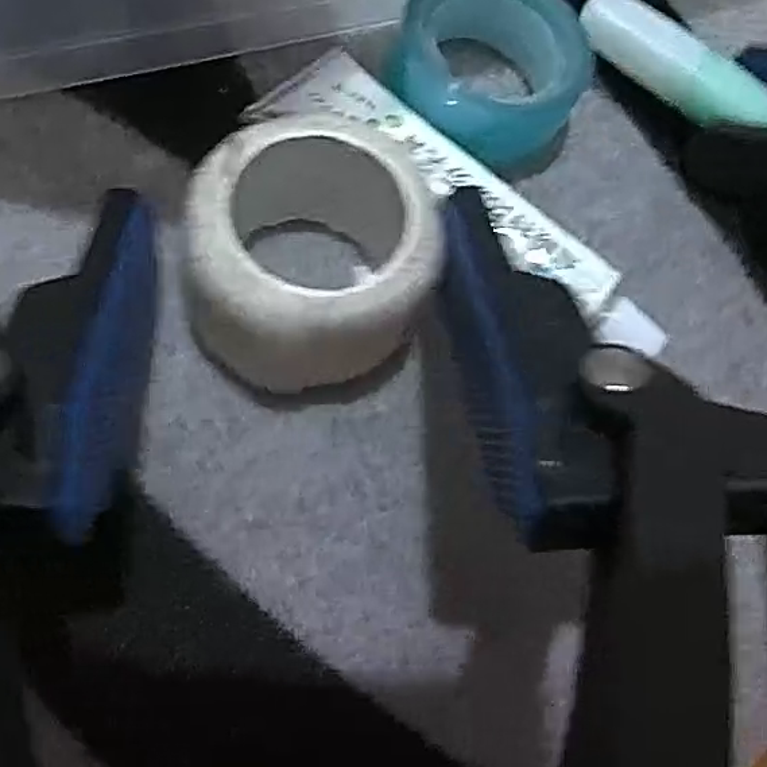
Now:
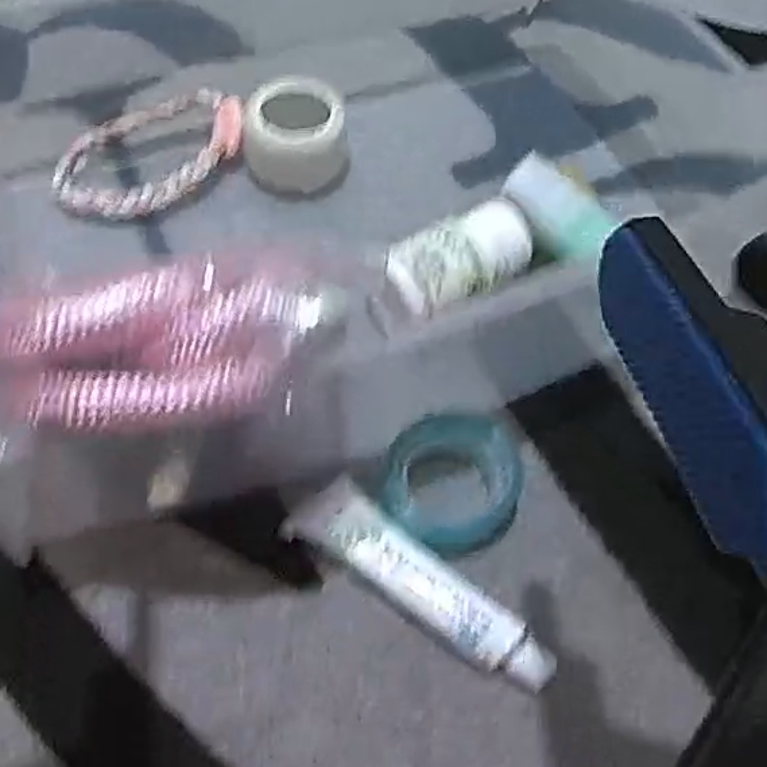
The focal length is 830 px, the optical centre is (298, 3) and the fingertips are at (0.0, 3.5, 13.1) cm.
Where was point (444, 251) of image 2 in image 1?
out of view
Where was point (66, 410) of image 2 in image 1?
out of view
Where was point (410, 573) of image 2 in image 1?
[445, 171]
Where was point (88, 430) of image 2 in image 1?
out of view
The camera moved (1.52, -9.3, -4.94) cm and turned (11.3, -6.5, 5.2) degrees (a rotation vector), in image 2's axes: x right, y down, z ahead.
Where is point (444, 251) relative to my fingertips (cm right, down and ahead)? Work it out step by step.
Match in image 1: out of view, so can't triangulate
Estimated depth ≈ 24.0 cm
Right of the camera ≈ 4.4 cm
Down from the camera ≈ 7.5 cm
Offset = (right, down, depth) − fingertips = (4.4, 7.5, 24.0) − (0.0, 3.5, 13.1) = (4.4, 4.0, 10.9) cm
Between the fingers? no
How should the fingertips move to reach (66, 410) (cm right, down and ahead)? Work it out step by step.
Match in image 1: out of view, so can't triangulate
Estimated depth ≈ 13.6 cm
Right of the camera ≈ -4.3 cm
Down from the camera ≈ 7.5 cm
Offset = (right, down, depth) − fingertips = (-4.3, 7.5, 13.6) − (0.0, 3.5, 13.1) = (-4.3, 4.0, 0.5) cm
Between the fingers? no
